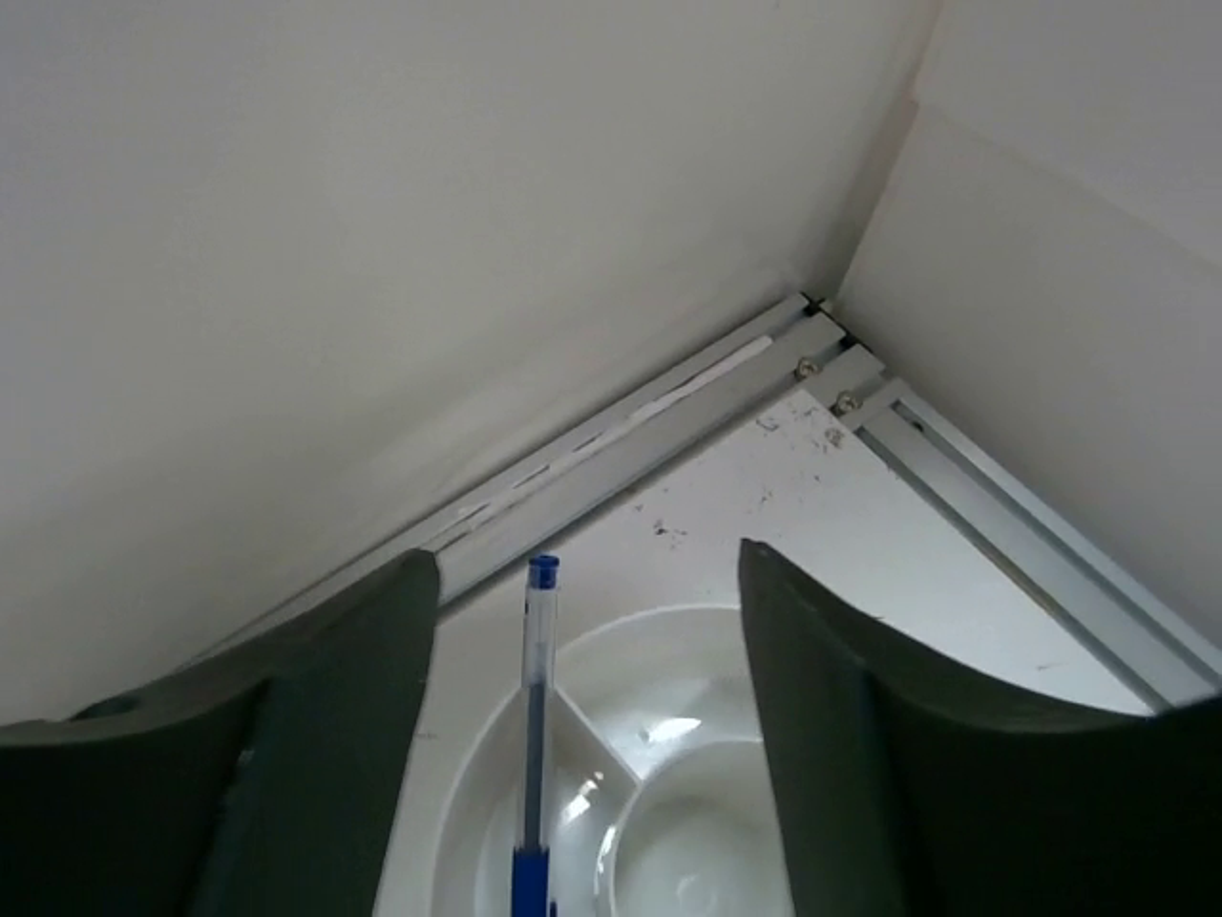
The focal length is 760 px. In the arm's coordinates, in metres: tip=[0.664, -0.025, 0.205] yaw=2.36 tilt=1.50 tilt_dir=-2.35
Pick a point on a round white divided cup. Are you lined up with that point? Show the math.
Round white divided cup: at (669, 652)
Going straight down, the gripper lands at: (592, 692)
Offset right in the image ~ 0.023 m
Offset up in the image ~ 0.011 m
Image right, in the arm's axes = (cos(yaw), sin(yaw)) = (cos(2.36), sin(2.36)) = (-0.710, 0.704)
Image up, in the arm's axes = (-sin(yaw), cos(yaw)) = (-0.704, -0.710)
Move = offset right * image right + offset up * image up = 0.023 * (-0.710, 0.704) + 0.011 * (-0.704, -0.710) = (-0.024, 0.008) m
New position = tip + move = (0.664, -0.025) + (-0.024, 0.008) = (0.640, -0.017) m
Distance to move = sqrt((-0.024)**2 + 0.008**2) = 0.025 m
Lined up (within 0.02 m)? 0.025 >= 0.02, so no
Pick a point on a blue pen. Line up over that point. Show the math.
Blue pen: at (537, 747)
Going straight down, the gripper lands at: (592, 692)
Offset right in the image ~ -0.014 m
Offset up in the image ~ -0.017 m
Image right, in the arm's axes = (cos(yaw), sin(yaw)) = (cos(2.36), sin(2.36)) = (-0.710, 0.704)
Image up, in the arm's axes = (-sin(yaw), cos(yaw)) = (-0.704, -0.710)
Move = offset right * image right + offset up * image up = -0.014 * (-0.710, 0.704) + (-0.017) * (-0.704, -0.710) = (0.022, 0.002) m
New position = tip + move = (0.664, -0.025) + (0.022, 0.002) = (0.686, -0.023) m
Distance to move = sqrt(0.022**2 + 0.002**2) = 0.022 m
Already lined up (within 0.02 m)? 0.022 >= 0.02, so no
